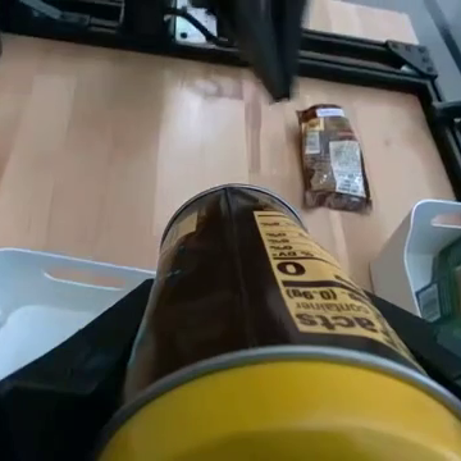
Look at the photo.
Operator: Edge to edge, how wide is the brown packet located at (332,153) (mm)?
Robot: Approximately 64 millimetres
Operator: Figure out whether the brown packet located at (332,153) or the bowl located at (31,307) is nearer the camera.
Robot: The bowl
Operator: How far is the yellow-capped jar located at (261,282) to the brown packet located at (332,153) (mm)?
Robot: Approximately 409 millimetres
